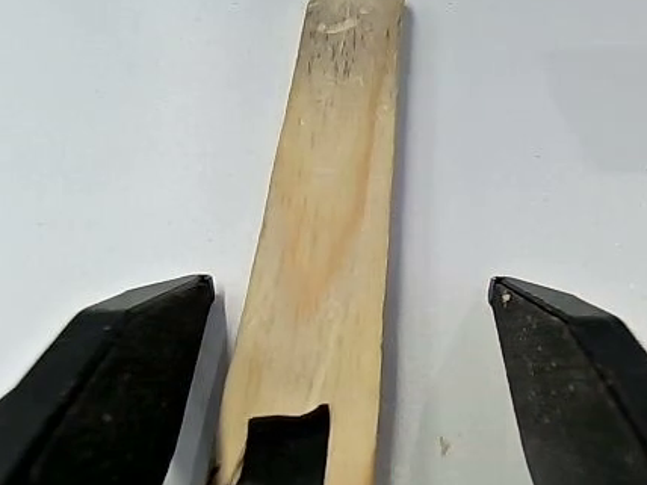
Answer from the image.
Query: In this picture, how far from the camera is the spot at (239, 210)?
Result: About 4.8 inches from the camera.
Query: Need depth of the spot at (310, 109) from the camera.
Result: That's 4.7 inches.
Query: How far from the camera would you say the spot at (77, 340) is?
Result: Somewhere near 2.7 inches.
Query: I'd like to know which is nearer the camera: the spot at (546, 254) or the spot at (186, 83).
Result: Pretty sure it's the spot at (546, 254).
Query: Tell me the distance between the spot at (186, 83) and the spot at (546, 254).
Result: ~4.4 inches
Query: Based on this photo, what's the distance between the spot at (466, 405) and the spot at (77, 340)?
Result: Somewhere around 2.8 inches.
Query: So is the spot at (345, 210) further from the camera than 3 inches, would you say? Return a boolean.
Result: True
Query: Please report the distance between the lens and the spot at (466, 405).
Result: 3.6 inches from the camera.
